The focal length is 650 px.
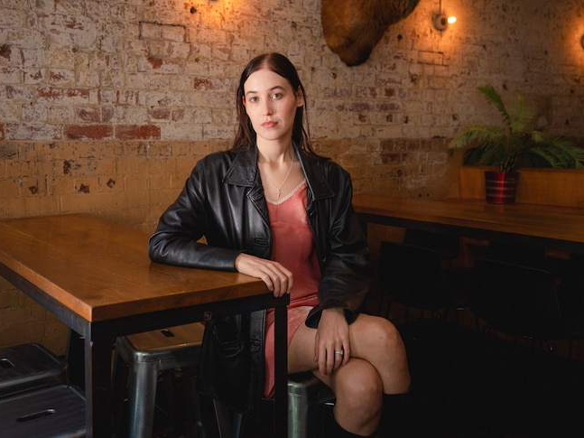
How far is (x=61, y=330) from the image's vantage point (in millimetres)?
3354

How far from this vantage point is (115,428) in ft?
9.21

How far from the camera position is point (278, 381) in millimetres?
1899

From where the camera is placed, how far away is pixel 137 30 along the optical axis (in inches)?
134

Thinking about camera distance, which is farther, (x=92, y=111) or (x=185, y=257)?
(x=92, y=111)

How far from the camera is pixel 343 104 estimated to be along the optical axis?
4.47 m

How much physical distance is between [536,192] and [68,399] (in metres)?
3.64

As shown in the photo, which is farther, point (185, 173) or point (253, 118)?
point (185, 173)

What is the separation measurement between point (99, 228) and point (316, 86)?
2.04 meters

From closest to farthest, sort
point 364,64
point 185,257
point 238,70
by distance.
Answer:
point 185,257, point 238,70, point 364,64

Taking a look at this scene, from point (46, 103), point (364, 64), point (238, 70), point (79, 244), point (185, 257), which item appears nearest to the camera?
point (185, 257)

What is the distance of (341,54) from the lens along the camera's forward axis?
4375mm

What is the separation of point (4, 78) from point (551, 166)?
381 cm

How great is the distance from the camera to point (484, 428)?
313cm

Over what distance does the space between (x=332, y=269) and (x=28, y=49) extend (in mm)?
1927

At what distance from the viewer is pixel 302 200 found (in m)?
2.25

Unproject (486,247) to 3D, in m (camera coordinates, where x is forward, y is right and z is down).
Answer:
(4.69, 1.37, 0.20)

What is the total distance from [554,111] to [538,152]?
1.23 metres

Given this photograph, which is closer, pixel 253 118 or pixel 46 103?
pixel 253 118

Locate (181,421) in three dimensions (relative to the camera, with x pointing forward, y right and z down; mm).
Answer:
(3029, -518, 952)

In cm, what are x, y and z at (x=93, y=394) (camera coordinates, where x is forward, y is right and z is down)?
(157, -49, 43)

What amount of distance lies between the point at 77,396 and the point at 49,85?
5.74ft

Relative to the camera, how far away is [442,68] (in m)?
5.06
